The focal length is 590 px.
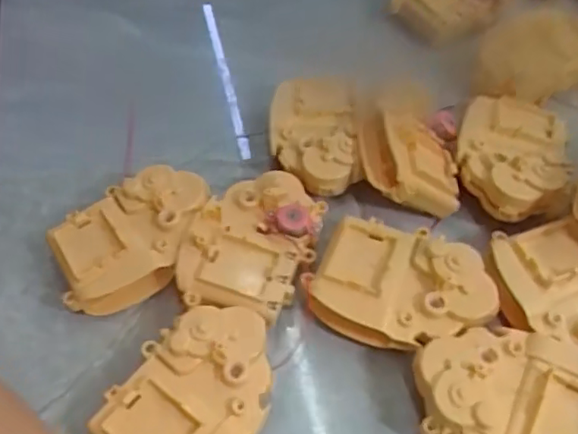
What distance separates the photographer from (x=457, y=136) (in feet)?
1.333

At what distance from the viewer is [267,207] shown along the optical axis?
36.3cm

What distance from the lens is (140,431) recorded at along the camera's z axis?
290mm

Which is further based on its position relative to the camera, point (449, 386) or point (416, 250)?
point (416, 250)

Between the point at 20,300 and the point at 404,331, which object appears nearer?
the point at 404,331

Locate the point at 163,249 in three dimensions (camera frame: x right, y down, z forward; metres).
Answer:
(-0.074, 0.019, 0.348)

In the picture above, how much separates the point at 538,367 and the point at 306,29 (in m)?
0.382

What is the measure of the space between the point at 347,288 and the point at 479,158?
13.5 cm

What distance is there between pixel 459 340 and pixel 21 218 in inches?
11.48

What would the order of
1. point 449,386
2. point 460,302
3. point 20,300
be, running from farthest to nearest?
point 20,300, point 460,302, point 449,386

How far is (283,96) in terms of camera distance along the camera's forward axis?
1.376 feet

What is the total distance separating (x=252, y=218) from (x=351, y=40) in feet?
0.887

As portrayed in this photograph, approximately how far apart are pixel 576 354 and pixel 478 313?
5.3 centimetres

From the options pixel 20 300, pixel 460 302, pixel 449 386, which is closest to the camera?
pixel 449 386

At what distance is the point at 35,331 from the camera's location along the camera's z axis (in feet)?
1.163

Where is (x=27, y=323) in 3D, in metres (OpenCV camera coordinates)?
(-0.157, 0.064, 0.355)

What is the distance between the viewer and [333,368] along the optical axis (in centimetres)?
34.1

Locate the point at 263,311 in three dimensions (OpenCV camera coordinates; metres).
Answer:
(-0.014, 0.053, 0.331)

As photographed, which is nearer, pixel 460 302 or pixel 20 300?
pixel 460 302

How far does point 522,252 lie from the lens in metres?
0.344

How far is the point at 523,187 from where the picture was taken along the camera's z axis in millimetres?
365

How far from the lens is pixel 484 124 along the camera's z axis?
0.402 meters

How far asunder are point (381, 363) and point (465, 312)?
0.056 m
